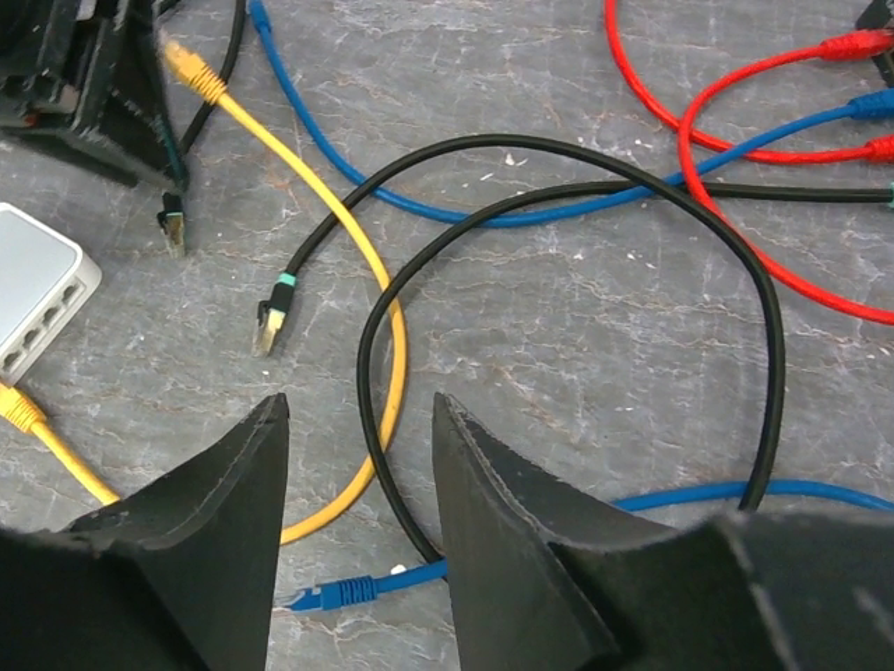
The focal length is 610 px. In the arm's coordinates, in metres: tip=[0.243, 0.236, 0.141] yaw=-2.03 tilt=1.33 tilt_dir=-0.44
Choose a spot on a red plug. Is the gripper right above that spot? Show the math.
Red plug: pixel (855, 45)
Where the gripper would land: (387, 499)
Gap right in the picture: about 0.265 m
Gap up in the picture: about 0.240 m
Picture right, in the arm's axes = (cos(yaw), sin(yaw)) = (cos(-2.03), sin(-2.03)) = (-0.443, -0.896)
Picture up, in the arm's axes = (-sin(yaw), cos(yaw)) = (0.896, -0.443)
Move = gap right * picture right + gap up * picture up = 0.265 * (-0.443, -0.896) + 0.240 * (0.896, -0.443) = (0.098, -0.344) m
New position = tip + move = (0.243, 0.236) + (0.098, -0.344) = (0.341, -0.108) m
Distance to move = sqrt(0.098^2 + (-0.344)^2) = 0.358 m
Lined up (within 0.02 m)? 0.358 >= 0.02, so no
